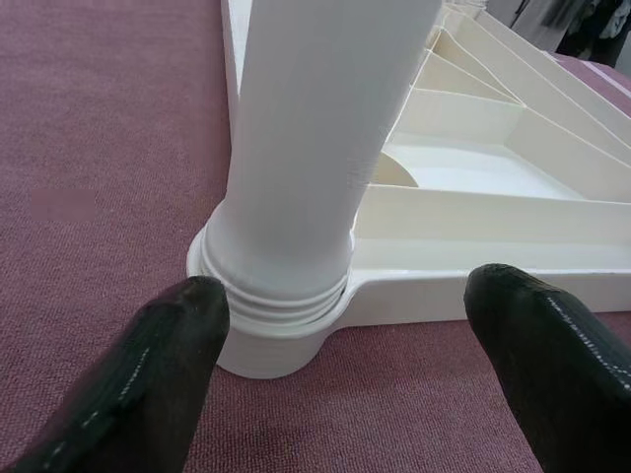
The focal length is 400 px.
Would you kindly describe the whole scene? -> A white plastic piece with ribbed compartments lies on a reddish-purple textured fabric surface, with a white post standing in a round socket at its corner. Two dark gripper fingers reach in from the bottom of the view. Some clothing or fabric is visible in the background at the upper right.
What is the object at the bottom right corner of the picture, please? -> A dark gripper finger.
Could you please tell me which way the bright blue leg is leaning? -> The leg is white, not blue.
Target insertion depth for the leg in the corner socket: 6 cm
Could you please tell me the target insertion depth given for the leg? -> 6 cm
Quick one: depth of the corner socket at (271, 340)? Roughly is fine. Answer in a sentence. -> The corner socket at (271, 340) sits about 13 centimetres away.
